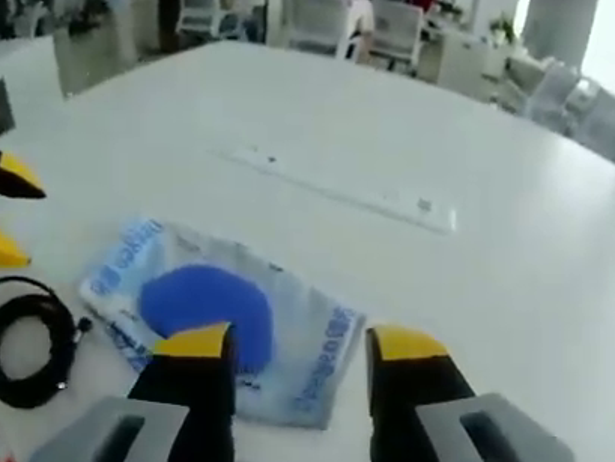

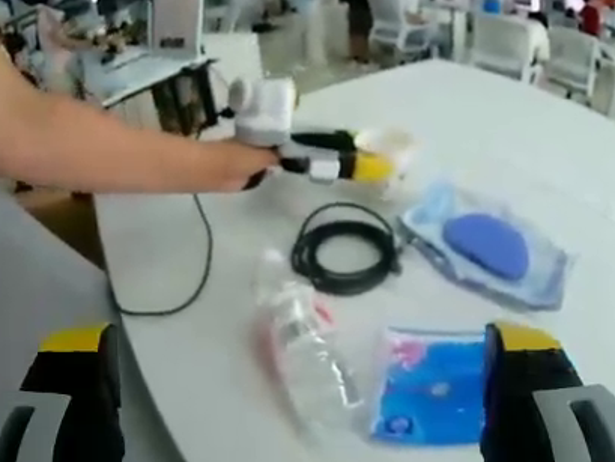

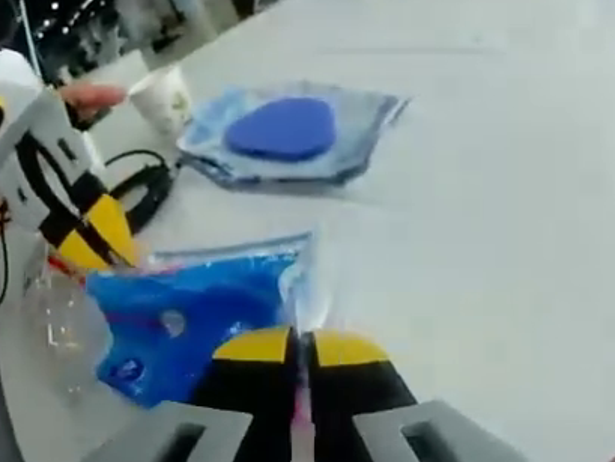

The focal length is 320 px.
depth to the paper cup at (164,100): 29.9 cm
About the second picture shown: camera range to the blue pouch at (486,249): 31.7 cm
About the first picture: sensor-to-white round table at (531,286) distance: 28.6 cm
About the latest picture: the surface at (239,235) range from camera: 21.0 cm
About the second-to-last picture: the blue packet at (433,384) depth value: 21.1 cm
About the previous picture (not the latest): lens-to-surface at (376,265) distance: 31.9 cm
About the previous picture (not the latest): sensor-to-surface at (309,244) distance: 35.7 cm
